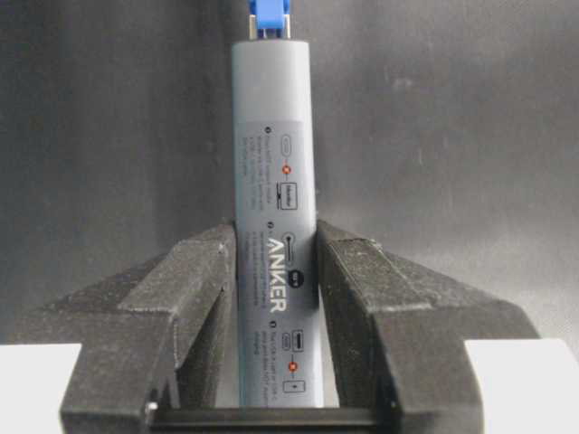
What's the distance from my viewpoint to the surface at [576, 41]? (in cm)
about 19.5 cm

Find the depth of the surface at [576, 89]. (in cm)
about 19.5 cm

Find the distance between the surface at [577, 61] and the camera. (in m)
about 0.195 m

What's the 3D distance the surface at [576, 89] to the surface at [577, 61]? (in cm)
about 1.0 cm

